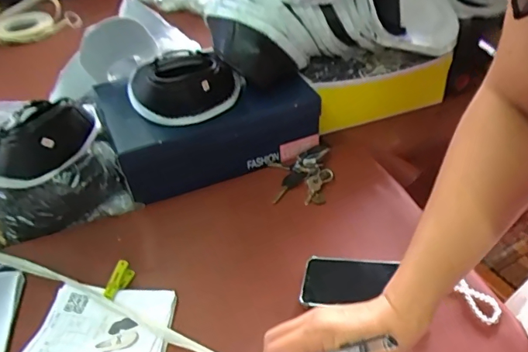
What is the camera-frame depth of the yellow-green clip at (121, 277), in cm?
60.3
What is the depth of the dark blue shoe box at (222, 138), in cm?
78.3
